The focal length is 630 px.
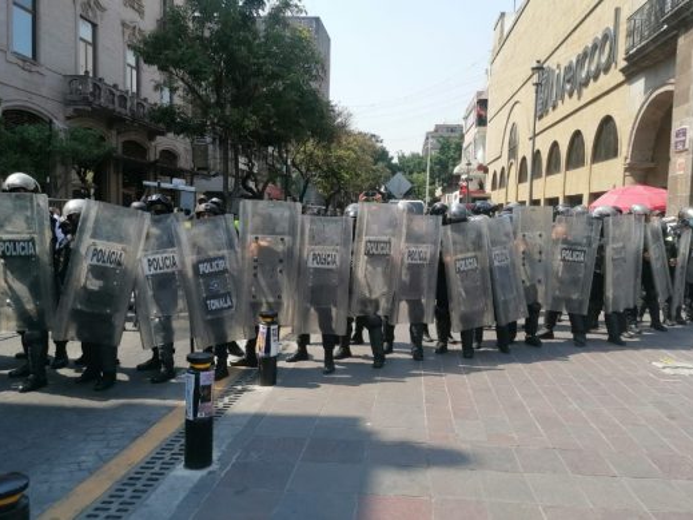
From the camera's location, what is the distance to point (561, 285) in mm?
8344

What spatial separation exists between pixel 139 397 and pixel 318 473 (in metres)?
2.49

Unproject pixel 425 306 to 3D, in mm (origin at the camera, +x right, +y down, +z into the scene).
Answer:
(922, 547, 7364)

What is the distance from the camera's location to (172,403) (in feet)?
18.6

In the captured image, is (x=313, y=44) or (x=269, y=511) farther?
(x=313, y=44)

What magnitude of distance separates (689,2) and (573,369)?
10.5m

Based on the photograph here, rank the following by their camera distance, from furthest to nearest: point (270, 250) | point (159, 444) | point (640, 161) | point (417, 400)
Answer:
1. point (640, 161)
2. point (270, 250)
3. point (417, 400)
4. point (159, 444)

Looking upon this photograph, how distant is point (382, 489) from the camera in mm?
3777

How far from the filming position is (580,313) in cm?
831

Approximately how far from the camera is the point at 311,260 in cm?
685

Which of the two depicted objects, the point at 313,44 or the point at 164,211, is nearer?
the point at 164,211

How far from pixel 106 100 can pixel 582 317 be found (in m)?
19.1

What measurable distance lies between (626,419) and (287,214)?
3792 mm

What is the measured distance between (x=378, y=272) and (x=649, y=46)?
13023 mm

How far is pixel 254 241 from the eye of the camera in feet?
21.8

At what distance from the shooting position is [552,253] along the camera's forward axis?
27.5 ft

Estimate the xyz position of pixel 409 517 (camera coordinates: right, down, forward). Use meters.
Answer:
(0.34, 1.40, 3.43)

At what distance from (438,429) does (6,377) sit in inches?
174

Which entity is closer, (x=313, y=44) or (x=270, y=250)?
(x=270, y=250)

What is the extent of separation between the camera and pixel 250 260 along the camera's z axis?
665 cm

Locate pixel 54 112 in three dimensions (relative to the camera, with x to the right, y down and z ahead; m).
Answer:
(-9.40, -4.72, 20.53)

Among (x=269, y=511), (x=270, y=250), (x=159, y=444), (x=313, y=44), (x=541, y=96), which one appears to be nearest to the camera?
(x=269, y=511)

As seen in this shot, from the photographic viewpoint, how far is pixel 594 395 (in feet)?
19.4
